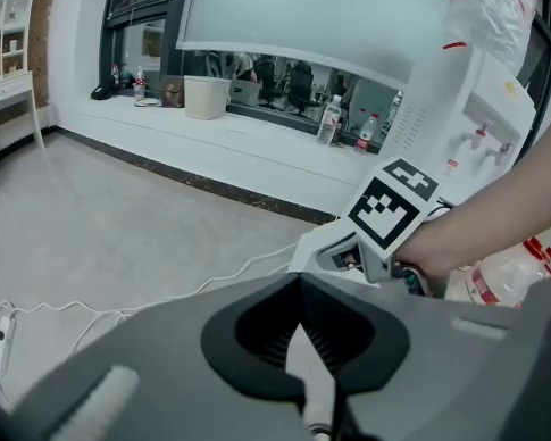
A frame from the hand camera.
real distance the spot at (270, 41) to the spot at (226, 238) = 41 inches
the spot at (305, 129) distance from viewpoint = 34 inches
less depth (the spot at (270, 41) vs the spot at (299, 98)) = The spot at (270, 41)
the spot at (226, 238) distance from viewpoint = 30 inches
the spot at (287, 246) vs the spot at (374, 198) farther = The spot at (287, 246)
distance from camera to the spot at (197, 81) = 23 inches
